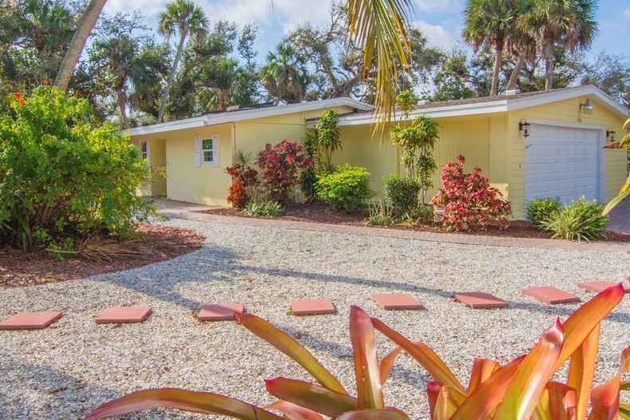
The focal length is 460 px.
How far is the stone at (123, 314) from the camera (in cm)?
443.2
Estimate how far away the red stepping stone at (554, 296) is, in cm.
497.7
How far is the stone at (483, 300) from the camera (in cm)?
483.7
